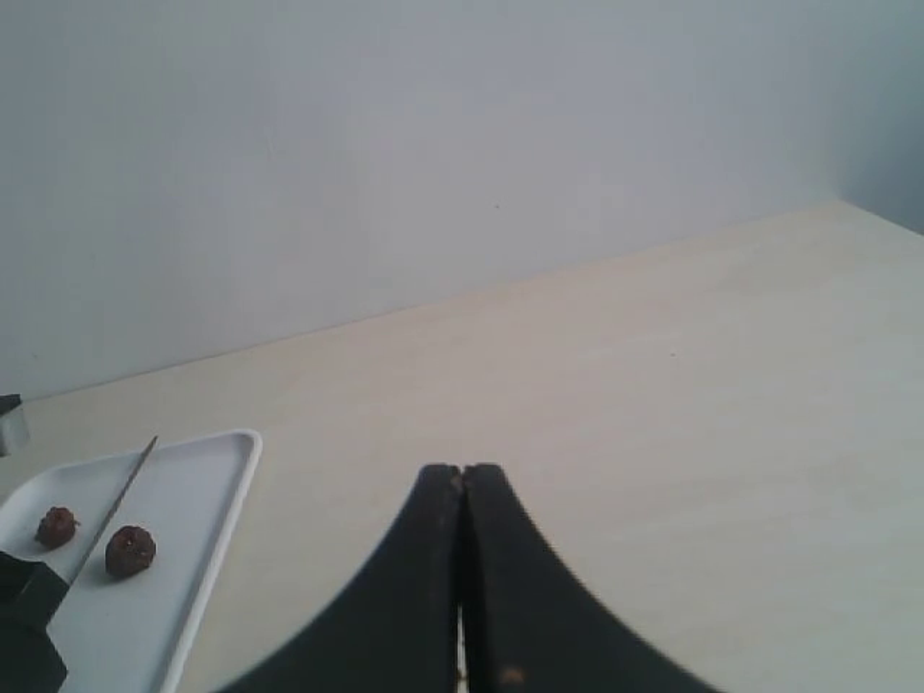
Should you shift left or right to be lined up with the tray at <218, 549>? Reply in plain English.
For the tray at <218, 549>, it's left.
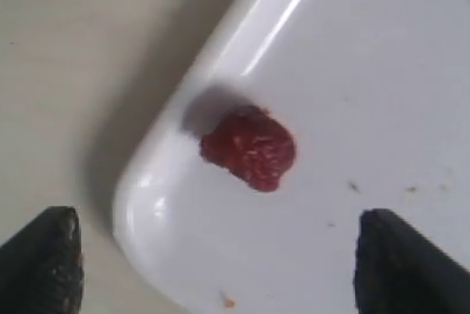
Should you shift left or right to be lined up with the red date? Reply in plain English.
For the red date, it's right.
